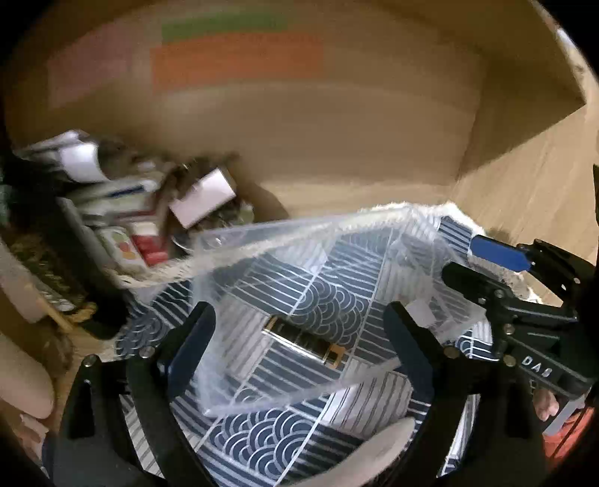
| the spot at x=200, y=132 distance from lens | 24.4 cm |
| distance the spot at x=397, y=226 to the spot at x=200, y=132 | 29.7 cm |
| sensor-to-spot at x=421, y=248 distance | 31.3 cm |
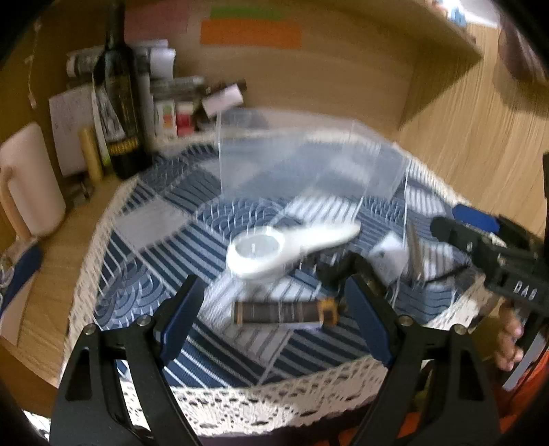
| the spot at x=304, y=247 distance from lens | 17.3 cm |
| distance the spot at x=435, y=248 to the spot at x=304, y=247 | 20.0 cm |
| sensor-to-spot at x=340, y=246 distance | 21.3 cm |
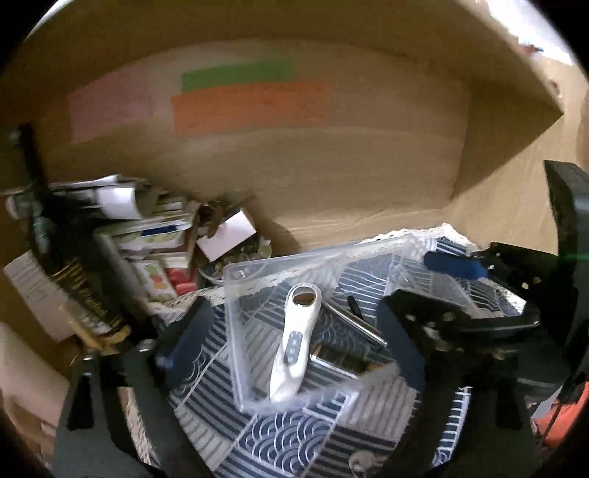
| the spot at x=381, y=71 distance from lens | 24.9 cm |
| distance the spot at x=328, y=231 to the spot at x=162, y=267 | 27.9 cm |
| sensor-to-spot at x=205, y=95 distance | 22.9 cm |
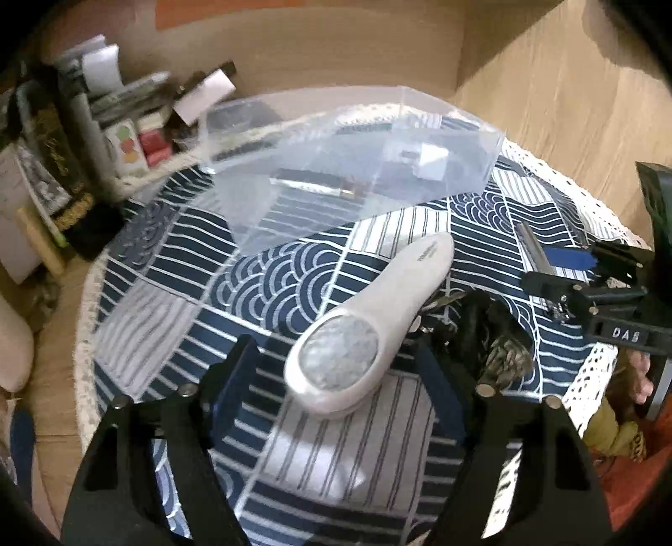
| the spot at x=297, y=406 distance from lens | 11.4 cm |
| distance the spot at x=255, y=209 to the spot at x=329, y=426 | 12.7 cm |
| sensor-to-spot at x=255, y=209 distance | 14.8 cm |
